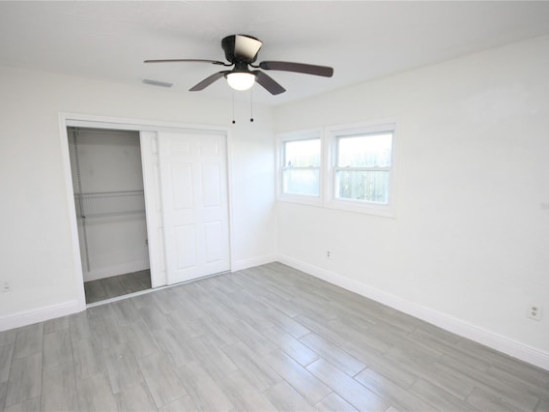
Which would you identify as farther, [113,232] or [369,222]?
[113,232]

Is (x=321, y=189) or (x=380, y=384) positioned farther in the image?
(x=321, y=189)

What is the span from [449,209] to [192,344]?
9.07ft

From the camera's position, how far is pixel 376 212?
131 inches

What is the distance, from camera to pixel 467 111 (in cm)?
255

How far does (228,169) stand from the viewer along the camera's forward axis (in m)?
4.19

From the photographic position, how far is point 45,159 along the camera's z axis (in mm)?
2851

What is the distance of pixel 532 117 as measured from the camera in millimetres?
2242

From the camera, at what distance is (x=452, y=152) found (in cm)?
268

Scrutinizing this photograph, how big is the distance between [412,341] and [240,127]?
344 cm

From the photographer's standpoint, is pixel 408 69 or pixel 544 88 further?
pixel 408 69

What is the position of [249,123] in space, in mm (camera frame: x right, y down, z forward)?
(-388, -1286, 4329)

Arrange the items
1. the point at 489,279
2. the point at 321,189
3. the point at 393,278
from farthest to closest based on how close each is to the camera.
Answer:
1. the point at 321,189
2. the point at 393,278
3. the point at 489,279

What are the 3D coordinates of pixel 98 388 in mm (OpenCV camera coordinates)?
(-1332, 1373, 2064)

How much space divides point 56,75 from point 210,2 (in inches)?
87.9

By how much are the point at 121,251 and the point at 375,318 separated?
3800mm

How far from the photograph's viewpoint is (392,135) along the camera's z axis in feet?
10.3

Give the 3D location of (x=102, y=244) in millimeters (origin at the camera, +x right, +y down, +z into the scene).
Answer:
(-2644, 586, 4214)

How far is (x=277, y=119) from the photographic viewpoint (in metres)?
4.54

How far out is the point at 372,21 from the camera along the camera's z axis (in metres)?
1.92

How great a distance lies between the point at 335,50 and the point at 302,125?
1.77m

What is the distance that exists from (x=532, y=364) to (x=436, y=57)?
2.71 meters

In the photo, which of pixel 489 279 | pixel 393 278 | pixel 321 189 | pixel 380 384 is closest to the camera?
pixel 380 384
